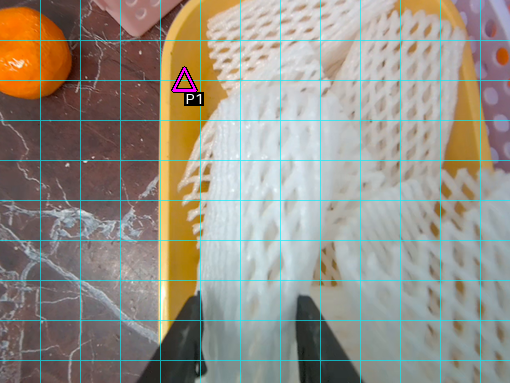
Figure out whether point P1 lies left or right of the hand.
left
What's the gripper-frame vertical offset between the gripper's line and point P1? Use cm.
5.0 centimetres up
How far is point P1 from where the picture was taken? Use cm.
16.8 centimetres
